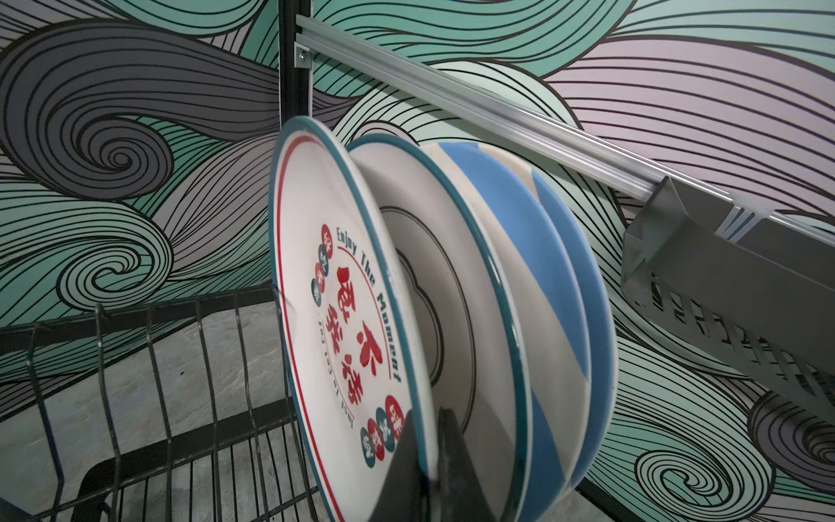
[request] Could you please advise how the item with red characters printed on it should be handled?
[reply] Grip it gently but securely by the rim and lift it clear of its neighbors, as it could chip or break if knocked.
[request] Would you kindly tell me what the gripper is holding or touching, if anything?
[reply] The dark gripper tips are at the lower edge of the front plate and seem to be touching or straddling its rim.
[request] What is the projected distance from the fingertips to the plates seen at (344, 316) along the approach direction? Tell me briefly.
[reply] Around 2.9 inches to go.
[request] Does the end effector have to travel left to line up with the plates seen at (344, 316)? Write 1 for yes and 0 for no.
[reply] 1
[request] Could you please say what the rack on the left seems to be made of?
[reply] Dark metal wire
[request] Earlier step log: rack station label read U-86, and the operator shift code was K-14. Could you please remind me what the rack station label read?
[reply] U-86
